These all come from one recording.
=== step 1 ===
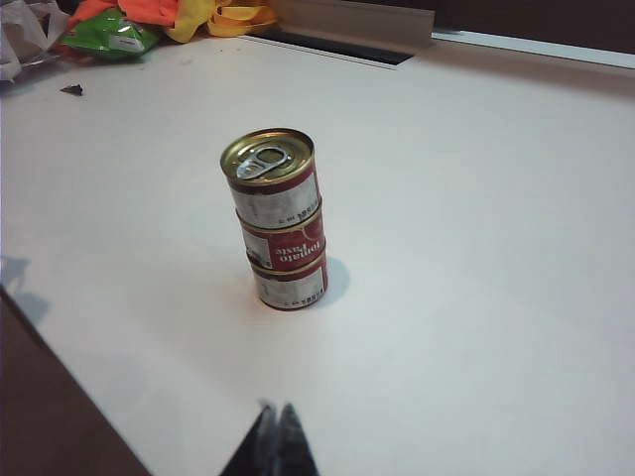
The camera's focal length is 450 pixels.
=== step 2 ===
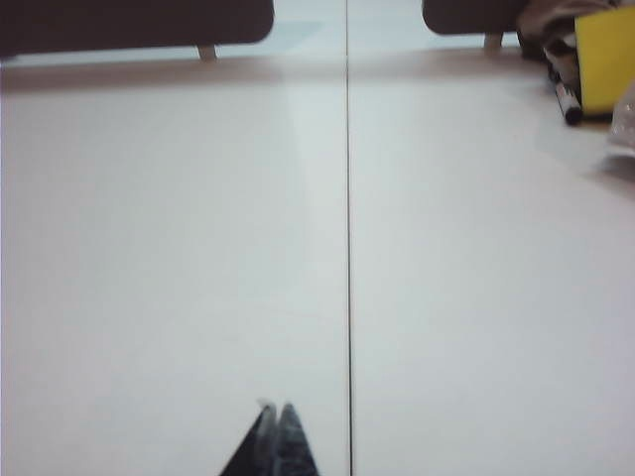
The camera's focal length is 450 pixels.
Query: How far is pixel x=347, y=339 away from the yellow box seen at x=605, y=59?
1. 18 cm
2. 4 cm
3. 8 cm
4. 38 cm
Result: 4
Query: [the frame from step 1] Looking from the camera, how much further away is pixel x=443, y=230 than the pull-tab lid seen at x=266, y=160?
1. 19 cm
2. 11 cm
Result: 2
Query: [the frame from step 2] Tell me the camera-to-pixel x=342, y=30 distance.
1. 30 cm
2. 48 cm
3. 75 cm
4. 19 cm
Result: 3
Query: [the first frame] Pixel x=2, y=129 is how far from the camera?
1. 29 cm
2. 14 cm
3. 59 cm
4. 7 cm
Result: 3
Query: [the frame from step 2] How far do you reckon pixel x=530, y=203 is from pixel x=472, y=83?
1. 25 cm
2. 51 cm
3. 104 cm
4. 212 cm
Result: 1
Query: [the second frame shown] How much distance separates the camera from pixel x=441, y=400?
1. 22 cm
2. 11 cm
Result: 1
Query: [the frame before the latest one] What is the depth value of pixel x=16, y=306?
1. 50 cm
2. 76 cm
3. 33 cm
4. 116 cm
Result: 3
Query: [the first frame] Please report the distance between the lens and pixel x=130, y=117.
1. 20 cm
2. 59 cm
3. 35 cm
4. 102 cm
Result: 2
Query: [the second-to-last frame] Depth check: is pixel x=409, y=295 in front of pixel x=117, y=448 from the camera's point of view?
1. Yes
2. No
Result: 2
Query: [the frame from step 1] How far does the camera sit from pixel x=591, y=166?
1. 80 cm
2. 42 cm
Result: 2
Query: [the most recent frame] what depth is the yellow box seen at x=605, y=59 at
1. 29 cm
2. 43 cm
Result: 2
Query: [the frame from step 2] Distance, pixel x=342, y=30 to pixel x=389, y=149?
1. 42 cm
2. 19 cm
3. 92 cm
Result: 1
